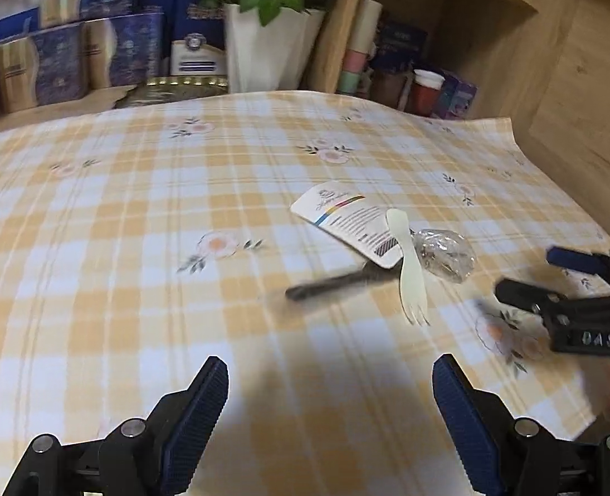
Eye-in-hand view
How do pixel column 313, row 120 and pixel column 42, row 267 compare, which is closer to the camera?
pixel column 42, row 267
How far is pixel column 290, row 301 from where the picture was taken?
about 9.0 in
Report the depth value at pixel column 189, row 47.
about 25.4 in
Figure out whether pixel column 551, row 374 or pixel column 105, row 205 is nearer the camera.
pixel column 551, row 374
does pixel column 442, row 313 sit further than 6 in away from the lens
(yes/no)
yes
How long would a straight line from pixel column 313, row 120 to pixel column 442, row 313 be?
about 14.0 in
